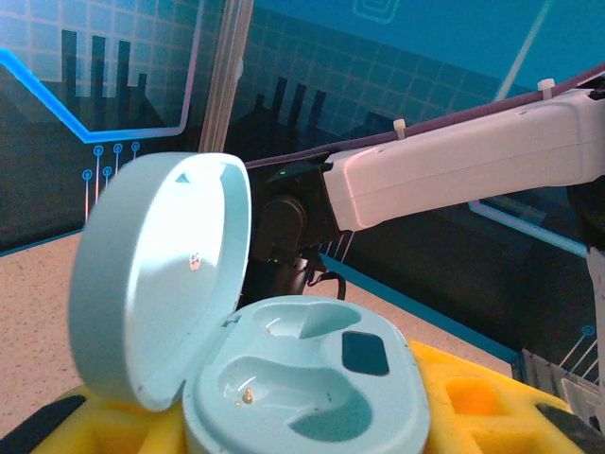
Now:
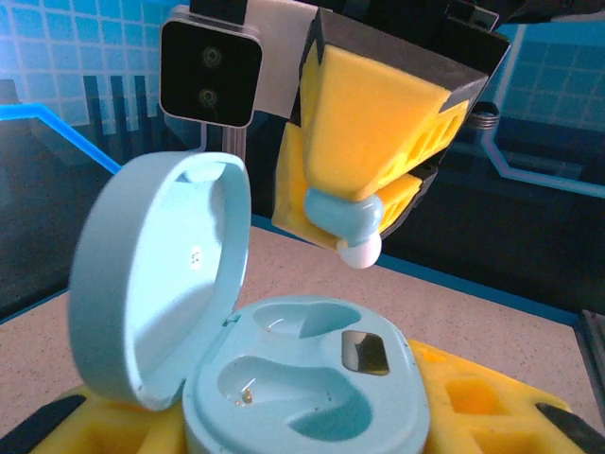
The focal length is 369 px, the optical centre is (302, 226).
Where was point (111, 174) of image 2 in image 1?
[79, 141]
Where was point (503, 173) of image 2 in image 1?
[473, 207]
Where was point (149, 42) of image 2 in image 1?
[142, 7]
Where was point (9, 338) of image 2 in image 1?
out of view
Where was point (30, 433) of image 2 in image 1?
on the gripper
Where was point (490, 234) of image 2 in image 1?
[450, 263]
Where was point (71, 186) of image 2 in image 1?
[30, 144]
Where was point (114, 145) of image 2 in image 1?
[86, 108]
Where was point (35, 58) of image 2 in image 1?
out of view
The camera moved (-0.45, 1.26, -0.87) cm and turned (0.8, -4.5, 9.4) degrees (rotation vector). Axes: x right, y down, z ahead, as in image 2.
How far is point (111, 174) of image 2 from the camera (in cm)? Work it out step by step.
Match in image 1: (79, 141)
Lens distortion: small
With the camera's turn undone = (79, 141) rotated by (-0.8, 4.5, -9.4) degrees = (107, 183)
Parallax in y = 183 - 174 = 9 px, too small to triangulate
Estimated depth ≈ 58.9 cm
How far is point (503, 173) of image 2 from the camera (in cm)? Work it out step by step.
Match in image 1: (473, 207)
Lens distortion: small
With the camera's turn undone = (473, 207) rotated by (-0.8, 4.5, -9.4) degrees = (504, 180)
Parallax in y = 180 - 173 = 7 px, too small to triangulate
Estimated depth ≈ 61.8 cm
